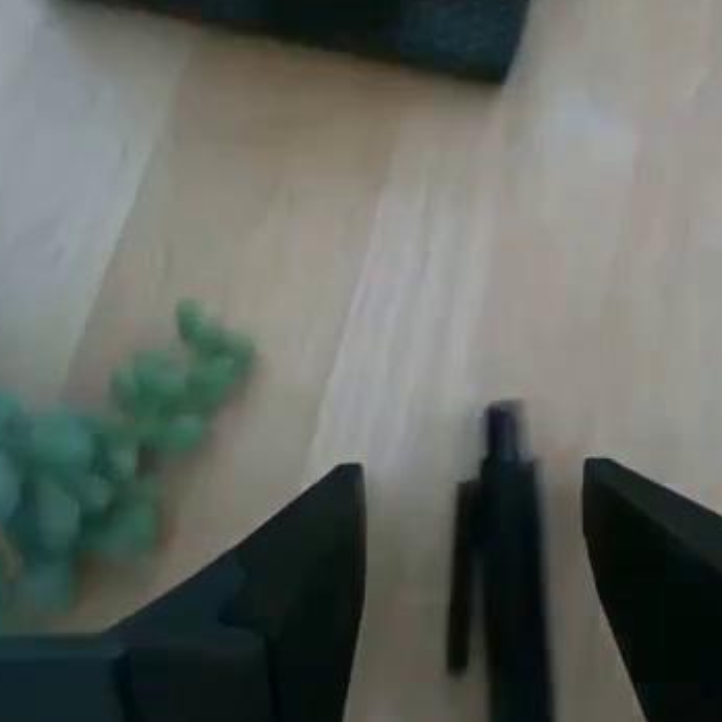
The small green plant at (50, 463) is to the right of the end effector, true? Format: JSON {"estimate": false}
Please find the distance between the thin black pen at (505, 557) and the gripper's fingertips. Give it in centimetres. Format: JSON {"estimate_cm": 1.3}
